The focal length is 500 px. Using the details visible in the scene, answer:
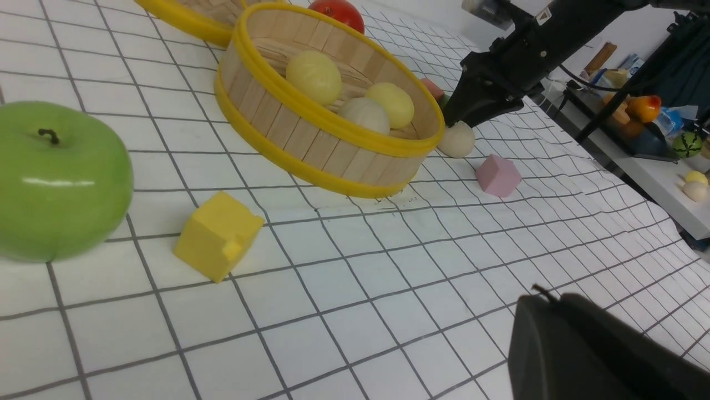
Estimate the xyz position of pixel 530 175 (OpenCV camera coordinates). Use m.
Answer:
(0.254, -0.046, 0.742)

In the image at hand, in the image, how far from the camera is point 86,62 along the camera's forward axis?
392mm

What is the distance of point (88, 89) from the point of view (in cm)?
37.2

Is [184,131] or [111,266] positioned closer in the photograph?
[111,266]

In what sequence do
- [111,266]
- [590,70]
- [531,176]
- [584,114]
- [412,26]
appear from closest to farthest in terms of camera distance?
[111,266] < [531,176] < [412,26] < [584,114] < [590,70]

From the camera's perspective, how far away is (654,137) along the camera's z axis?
156.2 cm

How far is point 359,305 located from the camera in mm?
356

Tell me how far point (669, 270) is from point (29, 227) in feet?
2.69

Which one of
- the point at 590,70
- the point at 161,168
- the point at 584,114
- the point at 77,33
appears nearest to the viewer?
the point at 161,168

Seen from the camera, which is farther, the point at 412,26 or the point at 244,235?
the point at 412,26

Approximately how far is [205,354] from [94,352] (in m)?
0.05

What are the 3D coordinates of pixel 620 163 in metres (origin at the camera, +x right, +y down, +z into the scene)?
(0.683, -0.111, 1.311)

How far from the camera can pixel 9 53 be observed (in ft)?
1.17

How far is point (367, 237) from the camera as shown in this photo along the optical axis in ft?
1.38

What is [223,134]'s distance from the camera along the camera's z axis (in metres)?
0.42

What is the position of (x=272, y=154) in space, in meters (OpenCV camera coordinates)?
(-0.072, -0.044, 0.422)

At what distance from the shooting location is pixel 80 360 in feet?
0.77

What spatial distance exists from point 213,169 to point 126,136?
64 millimetres

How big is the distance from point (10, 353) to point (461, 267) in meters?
0.34

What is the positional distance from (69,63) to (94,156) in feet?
0.62

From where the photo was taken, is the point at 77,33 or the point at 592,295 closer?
the point at 77,33

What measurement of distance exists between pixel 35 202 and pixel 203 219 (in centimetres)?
8.7

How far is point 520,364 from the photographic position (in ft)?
0.36
